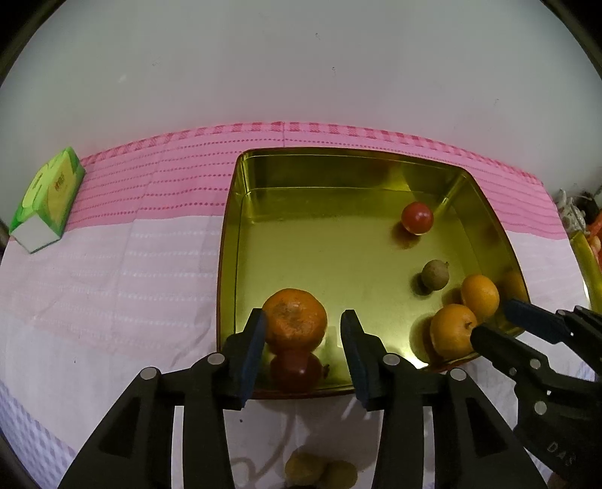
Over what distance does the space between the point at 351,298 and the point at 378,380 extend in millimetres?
100

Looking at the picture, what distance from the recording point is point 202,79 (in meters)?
0.205

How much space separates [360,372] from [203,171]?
237 millimetres

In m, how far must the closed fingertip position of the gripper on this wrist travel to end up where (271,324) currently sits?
0.019

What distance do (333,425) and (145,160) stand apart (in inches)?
13.56

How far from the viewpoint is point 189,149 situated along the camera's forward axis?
0.241m

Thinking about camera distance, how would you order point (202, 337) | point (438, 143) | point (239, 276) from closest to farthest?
point (202, 337) < point (239, 276) < point (438, 143)

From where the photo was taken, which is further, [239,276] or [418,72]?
[418,72]

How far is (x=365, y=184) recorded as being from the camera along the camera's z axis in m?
0.219

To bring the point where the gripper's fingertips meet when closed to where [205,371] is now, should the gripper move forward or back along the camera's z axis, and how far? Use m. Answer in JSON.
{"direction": "back", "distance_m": 0.062}

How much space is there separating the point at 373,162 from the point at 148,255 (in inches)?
8.67

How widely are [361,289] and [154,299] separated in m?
0.164

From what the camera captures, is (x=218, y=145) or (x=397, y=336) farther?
(x=218, y=145)

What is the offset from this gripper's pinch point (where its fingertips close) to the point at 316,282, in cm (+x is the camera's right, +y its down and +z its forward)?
(1.1, -1.4, 4.3)

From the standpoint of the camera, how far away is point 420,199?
0.742 ft

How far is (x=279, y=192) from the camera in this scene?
0.214m

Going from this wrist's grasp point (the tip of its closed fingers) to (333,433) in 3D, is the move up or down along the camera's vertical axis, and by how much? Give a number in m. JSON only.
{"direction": "down", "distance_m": 0.084}

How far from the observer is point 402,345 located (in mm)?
153

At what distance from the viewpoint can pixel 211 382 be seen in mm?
63

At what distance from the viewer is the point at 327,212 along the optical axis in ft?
0.681

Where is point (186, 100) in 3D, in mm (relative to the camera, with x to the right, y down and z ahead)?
(-152, -202, 225)

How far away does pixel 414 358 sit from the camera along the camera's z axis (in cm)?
14.8

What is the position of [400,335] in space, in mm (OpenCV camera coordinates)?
(74, 61, 156)

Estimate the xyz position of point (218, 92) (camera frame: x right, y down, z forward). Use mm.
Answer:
(-106, -205, 226)

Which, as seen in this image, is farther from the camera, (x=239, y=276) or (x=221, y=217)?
(x=221, y=217)

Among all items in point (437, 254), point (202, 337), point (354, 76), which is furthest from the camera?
point (354, 76)
